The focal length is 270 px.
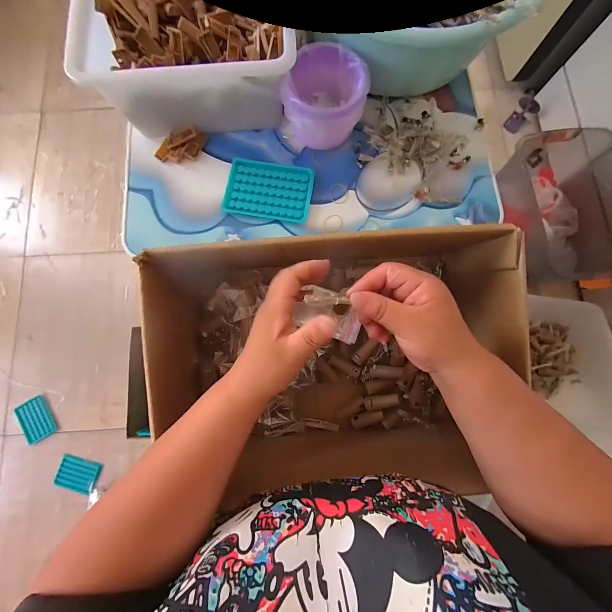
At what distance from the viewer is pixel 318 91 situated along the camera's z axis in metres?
0.423

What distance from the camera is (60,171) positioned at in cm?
104.8

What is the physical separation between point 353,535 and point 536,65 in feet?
5.048

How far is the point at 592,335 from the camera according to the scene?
770mm

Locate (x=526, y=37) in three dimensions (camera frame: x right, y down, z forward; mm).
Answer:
(776, -943, 935)

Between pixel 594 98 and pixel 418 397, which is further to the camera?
pixel 594 98

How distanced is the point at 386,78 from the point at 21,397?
4.391 ft

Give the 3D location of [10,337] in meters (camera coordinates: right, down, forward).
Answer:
(-1.023, 0.108, 0.922)

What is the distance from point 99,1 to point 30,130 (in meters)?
1.175

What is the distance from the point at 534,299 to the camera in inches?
37.49

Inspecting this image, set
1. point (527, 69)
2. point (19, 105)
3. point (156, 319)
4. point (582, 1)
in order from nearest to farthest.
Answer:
point (156, 319) < point (582, 1) < point (527, 69) < point (19, 105)

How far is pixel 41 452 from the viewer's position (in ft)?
2.788

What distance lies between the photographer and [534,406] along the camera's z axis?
0.220 m

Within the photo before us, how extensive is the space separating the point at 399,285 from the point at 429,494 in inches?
7.46

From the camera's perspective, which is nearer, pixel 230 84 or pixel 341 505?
pixel 341 505

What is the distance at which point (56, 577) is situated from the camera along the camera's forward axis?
198mm

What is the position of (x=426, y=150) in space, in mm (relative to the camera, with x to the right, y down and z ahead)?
(198, -254, 437)

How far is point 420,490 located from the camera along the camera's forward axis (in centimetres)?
24.3

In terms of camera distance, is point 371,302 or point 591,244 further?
point 591,244

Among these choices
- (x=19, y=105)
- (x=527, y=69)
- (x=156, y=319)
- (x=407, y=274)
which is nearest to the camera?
(x=407, y=274)

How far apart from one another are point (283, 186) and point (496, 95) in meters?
1.229

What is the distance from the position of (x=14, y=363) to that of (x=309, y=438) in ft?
3.606

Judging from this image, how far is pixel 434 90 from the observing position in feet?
1.482
